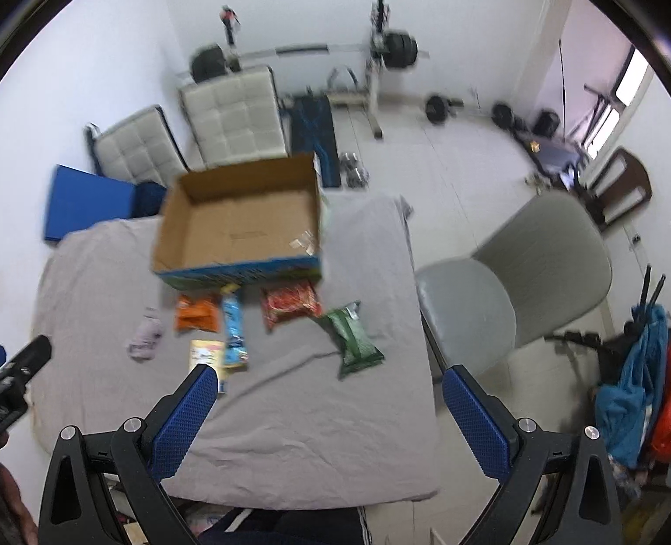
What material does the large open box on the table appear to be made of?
Cardboard.

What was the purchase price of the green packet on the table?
Cannot be determined from the photo.

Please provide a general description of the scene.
A table covered with a grey cloth holds an open box and several small packets, with the gripper's jaws visible in the foreground. Chairs stand around the table, and weightlifting equipment is visible on the pale tiled floor in the background.

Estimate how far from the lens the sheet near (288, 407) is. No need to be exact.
42 cm

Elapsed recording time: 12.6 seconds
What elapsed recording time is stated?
The stated elapsed recording time is 12.6 seconds.

